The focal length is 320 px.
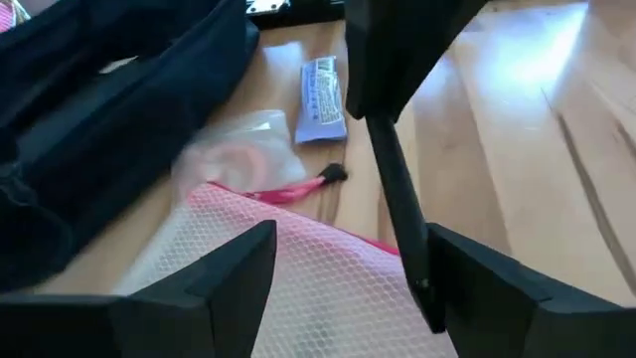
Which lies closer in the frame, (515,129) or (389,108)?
(389,108)

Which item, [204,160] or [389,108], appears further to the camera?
[204,160]

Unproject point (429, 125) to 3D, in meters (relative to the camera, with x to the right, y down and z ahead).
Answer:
(0.089, -0.046, 0.263)

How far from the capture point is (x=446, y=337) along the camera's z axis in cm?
15.8

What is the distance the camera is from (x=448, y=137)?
0.251 meters

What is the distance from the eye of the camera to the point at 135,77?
239 millimetres

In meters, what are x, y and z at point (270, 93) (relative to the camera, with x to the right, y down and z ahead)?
(-0.050, -0.088, 0.321)

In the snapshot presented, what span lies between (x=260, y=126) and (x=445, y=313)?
0.745ft

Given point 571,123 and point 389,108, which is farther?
point 571,123

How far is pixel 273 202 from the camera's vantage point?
0.231m

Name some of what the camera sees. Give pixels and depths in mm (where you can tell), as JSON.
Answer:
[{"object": "purple-and-white packet", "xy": [323, 94], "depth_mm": 290}, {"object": "clear plastic bag", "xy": [249, 149]}]

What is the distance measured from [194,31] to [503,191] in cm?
27.0

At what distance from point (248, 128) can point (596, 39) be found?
0.331 m

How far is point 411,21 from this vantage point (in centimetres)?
11.2

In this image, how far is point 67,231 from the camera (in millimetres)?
216

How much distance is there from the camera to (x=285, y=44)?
38.5cm

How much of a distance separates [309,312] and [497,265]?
5.03 inches

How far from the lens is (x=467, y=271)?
0.079 meters
